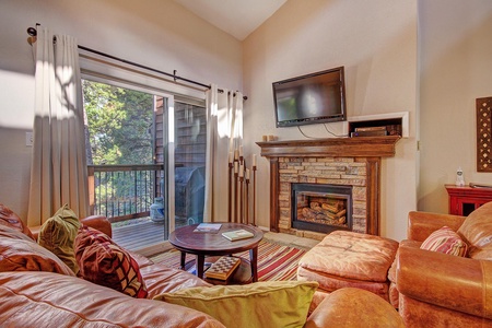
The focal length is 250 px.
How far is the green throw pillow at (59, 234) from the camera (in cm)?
127.1
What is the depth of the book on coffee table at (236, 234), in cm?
204.7
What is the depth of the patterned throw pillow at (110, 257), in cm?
85.8
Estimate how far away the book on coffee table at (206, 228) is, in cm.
229.4
